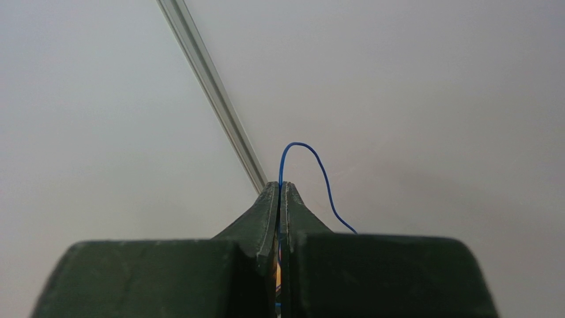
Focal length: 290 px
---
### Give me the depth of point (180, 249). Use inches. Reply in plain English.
The camera is separated from point (180, 249) by 1.3 in.

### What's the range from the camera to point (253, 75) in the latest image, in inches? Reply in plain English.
From where the picture was taken, point (253, 75) in the latest image is about 16.6 in away.

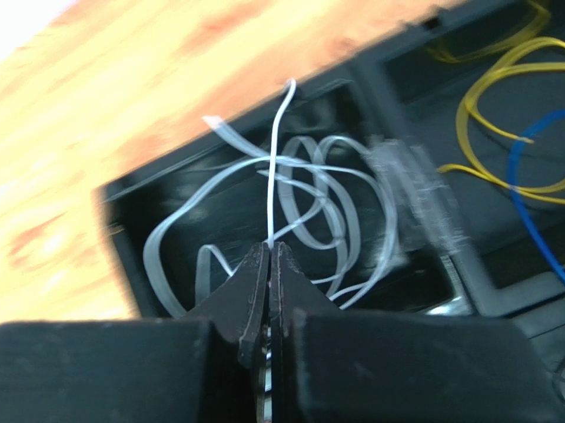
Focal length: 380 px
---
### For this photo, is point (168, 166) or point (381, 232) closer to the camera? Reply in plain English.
Between point (168, 166) and point (381, 232), the lens is nearest to point (168, 166).

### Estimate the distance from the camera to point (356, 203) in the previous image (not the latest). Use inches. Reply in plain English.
Point (356, 203) in the previous image (not the latest) lies at roughly 16.7 in from the camera.

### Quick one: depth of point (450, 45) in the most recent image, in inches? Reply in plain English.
The distance between the lens and point (450, 45) in the most recent image is 6.8 in.

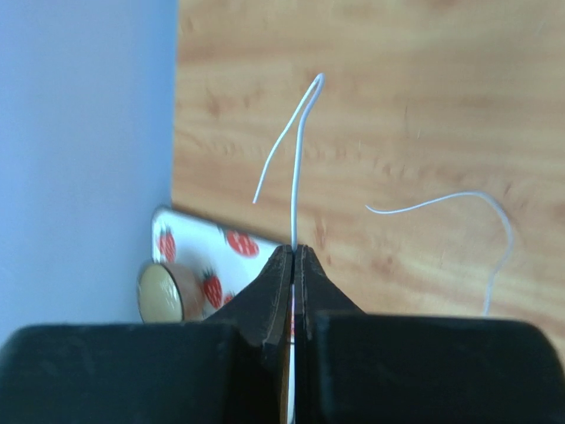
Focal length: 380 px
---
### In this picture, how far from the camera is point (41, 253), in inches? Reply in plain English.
Relative to the camera, point (41, 253) sits at a depth of 23.0 in.

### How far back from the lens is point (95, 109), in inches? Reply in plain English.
The estimated depth of point (95, 109) from the camera is 23.3 in.

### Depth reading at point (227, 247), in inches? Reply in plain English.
Point (227, 247) appears at a camera distance of 22.3 in.

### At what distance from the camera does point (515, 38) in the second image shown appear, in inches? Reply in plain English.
By my estimate, point (515, 38) in the second image shown is 8.1 in from the camera.

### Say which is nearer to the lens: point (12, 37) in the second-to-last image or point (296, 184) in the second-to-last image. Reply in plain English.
Of point (296, 184) in the second-to-last image and point (12, 37) in the second-to-last image, the one nearer the lens is point (296, 184) in the second-to-last image.

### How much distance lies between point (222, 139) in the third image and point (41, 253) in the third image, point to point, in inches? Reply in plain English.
Measured in 3D, the distance from point (222, 139) in the third image to point (41, 253) in the third image is 12.9 in.

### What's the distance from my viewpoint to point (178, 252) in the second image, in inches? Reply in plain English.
Point (178, 252) in the second image has a depth from the camera of 10.0 in.

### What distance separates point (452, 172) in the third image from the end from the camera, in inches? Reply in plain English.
The camera sees point (452, 172) in the third image from the end at a depth of 10.6 in.

